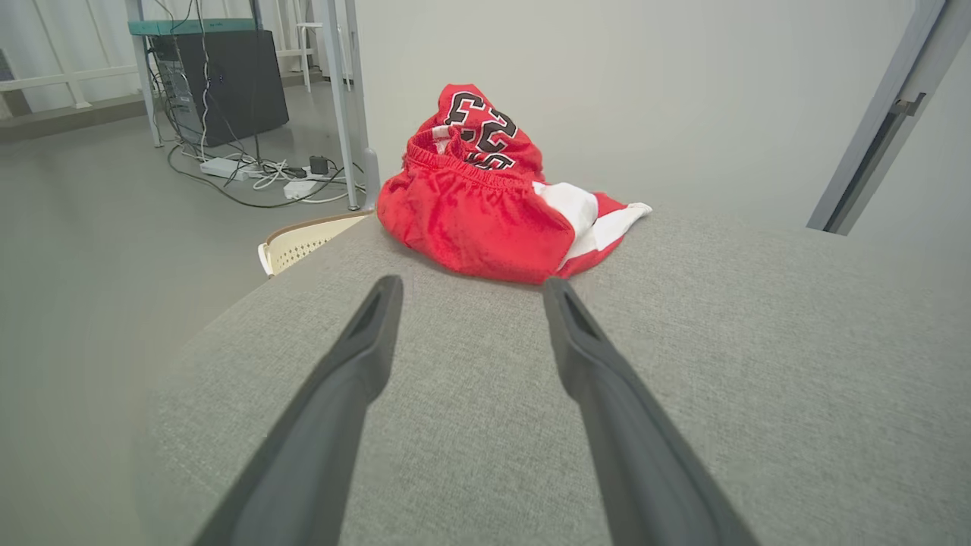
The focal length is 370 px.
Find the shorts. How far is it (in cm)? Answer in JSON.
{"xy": [485, 205], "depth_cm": 30.9}
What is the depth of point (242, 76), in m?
1.58
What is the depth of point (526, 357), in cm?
22.9
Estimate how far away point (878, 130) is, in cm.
56.2
